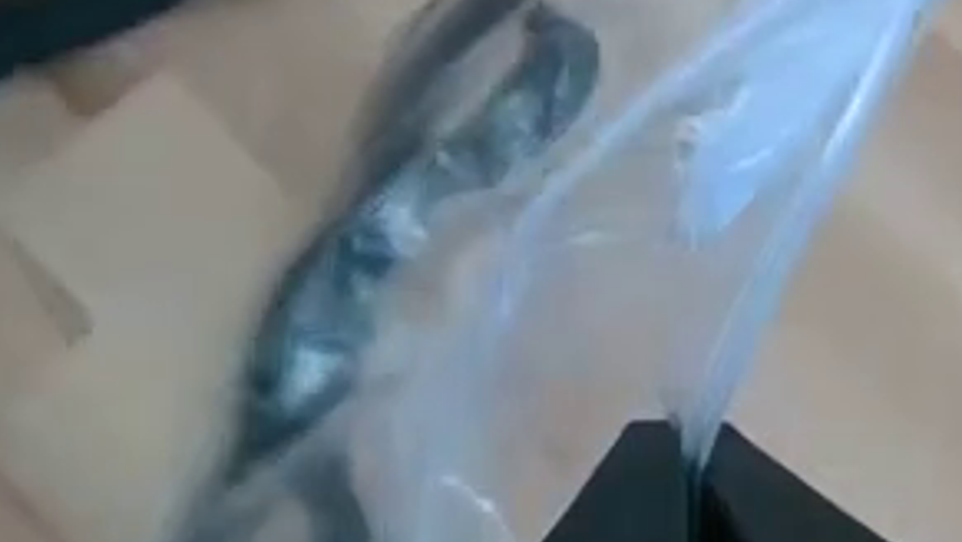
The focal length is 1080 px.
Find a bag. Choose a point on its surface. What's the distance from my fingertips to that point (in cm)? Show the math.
Where the fingertips would meet: pixel (687, 470), depth ≈ 10.9 cm
Bag: pixel (636, 90), depth ≈ 23.2 cm
Forward = object depth - fingertip depth = 23.2 - 10.9 = 12.3 cm
Right of the fingertips ≈ 0.1 cm
Down from the fingertips ≈ -6.1 cm
Straight-line distance = sqrt(forward^2 + right^2 + down^2) = sqrt(12.3^2 + 0.1^2 + (-6.1)^2) = 13.7 cm
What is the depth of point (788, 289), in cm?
22.6
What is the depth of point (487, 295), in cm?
22.1
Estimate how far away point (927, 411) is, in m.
0.225
